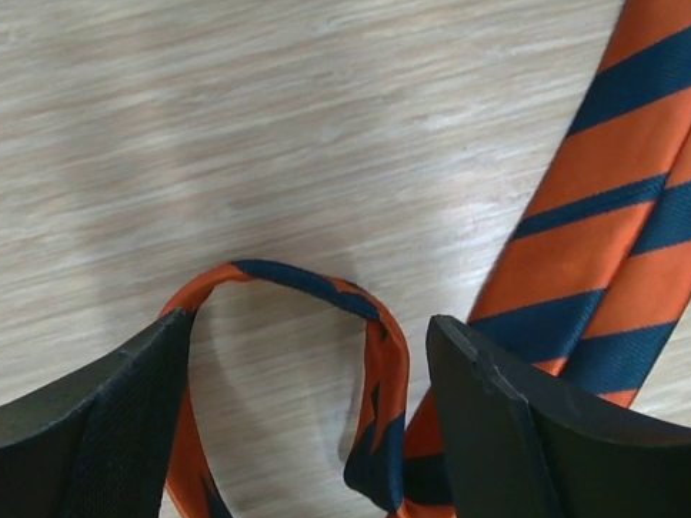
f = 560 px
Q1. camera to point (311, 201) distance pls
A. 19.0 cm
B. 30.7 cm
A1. A.

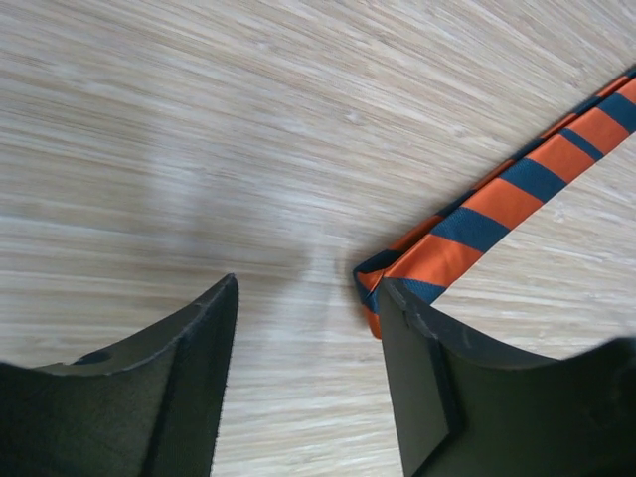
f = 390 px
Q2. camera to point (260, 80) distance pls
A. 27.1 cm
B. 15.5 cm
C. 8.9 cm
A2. B.

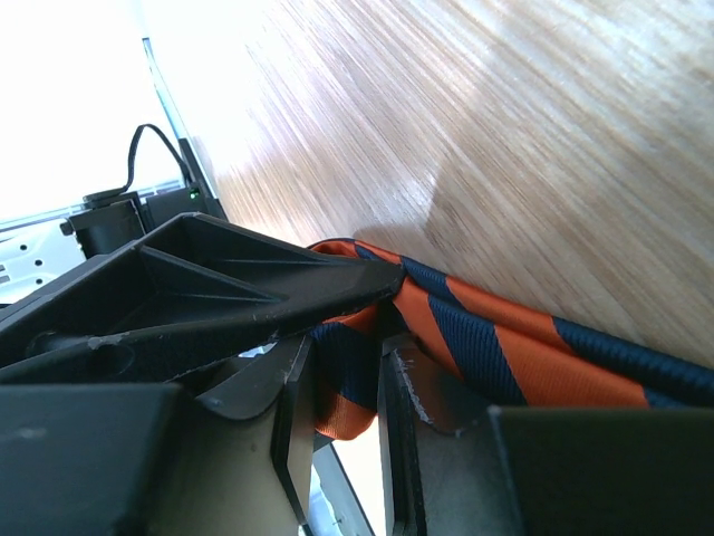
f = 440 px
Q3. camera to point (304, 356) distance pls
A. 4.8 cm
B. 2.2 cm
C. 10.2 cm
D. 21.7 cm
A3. C.

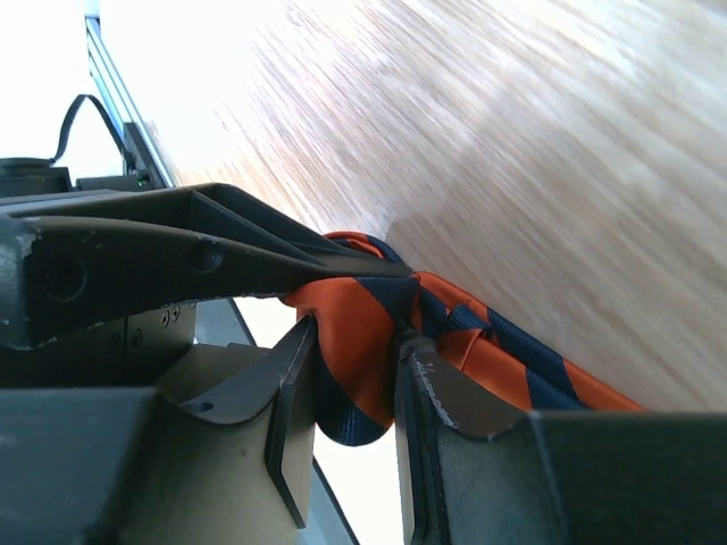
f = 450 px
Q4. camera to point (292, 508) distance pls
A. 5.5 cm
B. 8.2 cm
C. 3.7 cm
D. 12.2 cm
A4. B.

